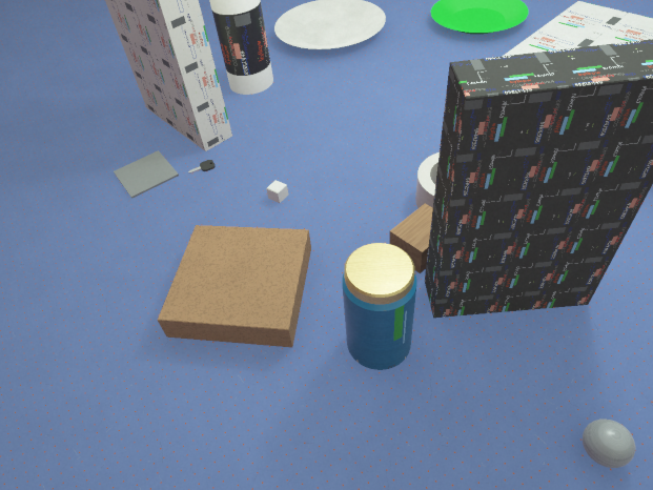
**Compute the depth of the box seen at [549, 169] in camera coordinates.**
approx. 0.445 metres

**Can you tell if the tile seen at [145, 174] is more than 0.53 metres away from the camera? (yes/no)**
yes

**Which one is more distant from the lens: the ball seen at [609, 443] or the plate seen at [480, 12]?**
the plate

